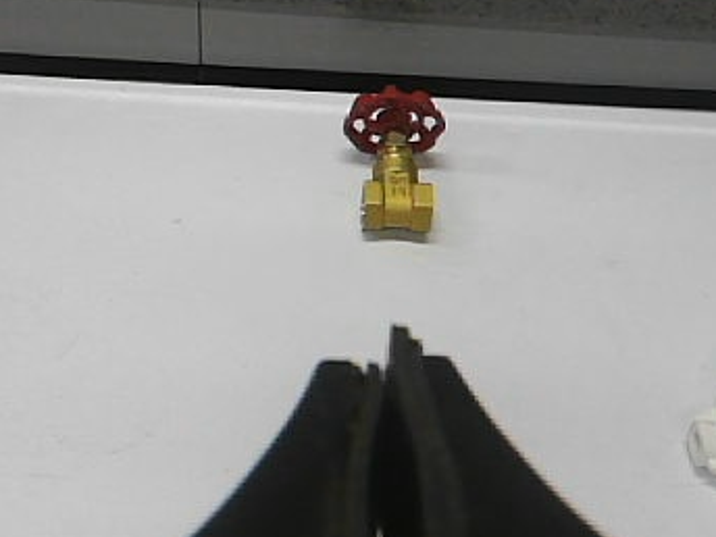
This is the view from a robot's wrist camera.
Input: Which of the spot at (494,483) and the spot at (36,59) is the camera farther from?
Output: the spot at (36,59)
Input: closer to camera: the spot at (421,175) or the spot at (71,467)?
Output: the spot at (71,467)
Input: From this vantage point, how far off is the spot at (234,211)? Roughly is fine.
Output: roughly 0.51 m
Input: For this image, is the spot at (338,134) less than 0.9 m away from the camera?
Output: yes
